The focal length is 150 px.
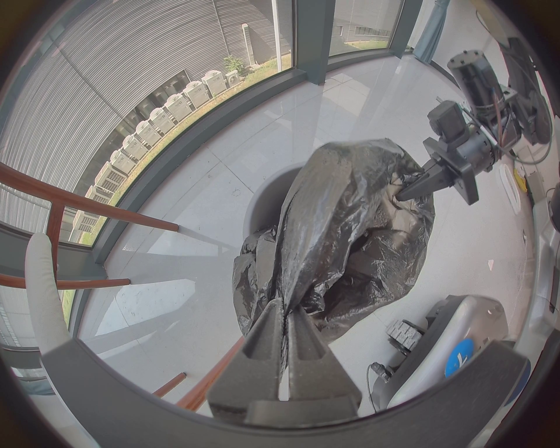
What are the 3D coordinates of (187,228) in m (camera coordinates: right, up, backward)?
(-0.317, -0.016, -0.475)

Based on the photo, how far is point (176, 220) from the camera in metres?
0.48

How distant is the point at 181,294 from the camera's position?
426mm

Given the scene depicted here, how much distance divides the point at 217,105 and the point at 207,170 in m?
0.32

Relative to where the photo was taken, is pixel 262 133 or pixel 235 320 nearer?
pixel 235 320

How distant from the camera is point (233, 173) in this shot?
20.04 inches

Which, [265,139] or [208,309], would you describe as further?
[265,139]

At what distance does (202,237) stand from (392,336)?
2.096 ft

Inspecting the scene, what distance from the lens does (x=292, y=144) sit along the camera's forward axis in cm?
52.4

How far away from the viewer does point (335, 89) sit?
0.60 metres

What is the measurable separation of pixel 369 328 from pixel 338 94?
3.306ft

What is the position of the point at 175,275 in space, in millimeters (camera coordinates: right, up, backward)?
(-356, -175, -441)

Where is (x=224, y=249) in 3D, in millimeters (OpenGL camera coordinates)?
(-172, -80, -453)

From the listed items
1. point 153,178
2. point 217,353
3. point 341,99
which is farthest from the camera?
point 341,99

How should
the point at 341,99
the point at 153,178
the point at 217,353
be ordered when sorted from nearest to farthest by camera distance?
1. the point at 217,353
2. the point at 153,178
3. the point at 341,99

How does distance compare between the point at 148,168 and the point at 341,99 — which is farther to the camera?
the point at 341,99

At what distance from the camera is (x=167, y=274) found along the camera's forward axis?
0.44m

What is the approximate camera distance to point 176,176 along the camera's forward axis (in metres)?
0.53

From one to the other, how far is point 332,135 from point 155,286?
2.896 feet

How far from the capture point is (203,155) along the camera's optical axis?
0.54m

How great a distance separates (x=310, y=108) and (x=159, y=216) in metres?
0.78

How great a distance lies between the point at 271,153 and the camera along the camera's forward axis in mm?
519

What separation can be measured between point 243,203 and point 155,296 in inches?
18.84
